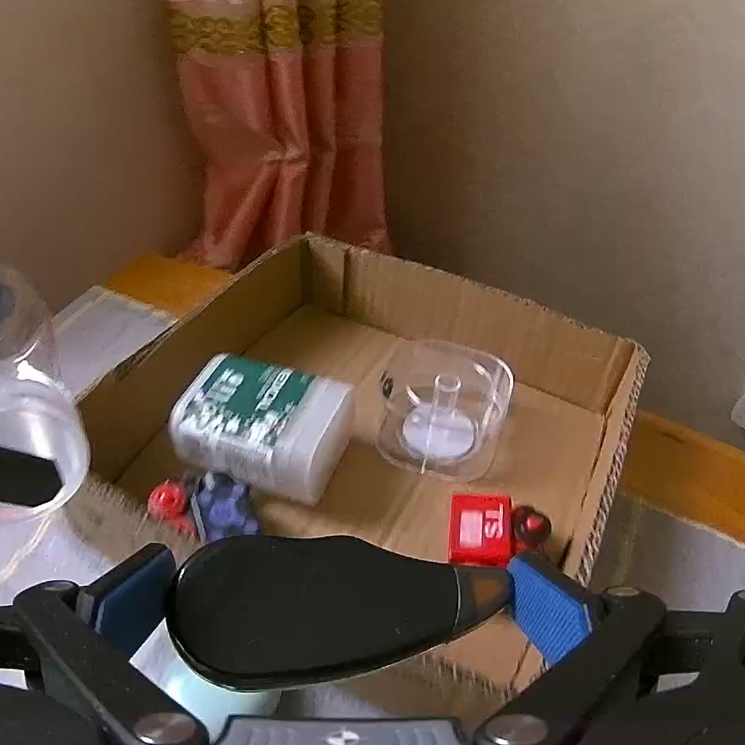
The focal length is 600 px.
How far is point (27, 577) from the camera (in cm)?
29.9
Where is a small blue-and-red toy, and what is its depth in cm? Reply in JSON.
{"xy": [210, 501], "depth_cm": 29.7}
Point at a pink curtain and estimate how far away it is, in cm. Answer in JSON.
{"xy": [282, 78], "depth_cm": 59.5}
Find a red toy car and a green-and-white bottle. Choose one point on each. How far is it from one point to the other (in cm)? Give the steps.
Red toy car: pixel (482, 530), depth ≈ 27.4 cm
Green-and-white bottle: pixel (258, 421), depth ≈ 30.1 cm
Difference across the image ≈ 12.0 cm
Depth difference = 30.1 − 27.4 = 2.7 cm
Straight-line distance = √(difference across the image² + depth difference²) = √(12.0² + 2.7²) = 12.3 cm
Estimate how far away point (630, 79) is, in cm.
64.0
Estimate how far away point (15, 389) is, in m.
0.155
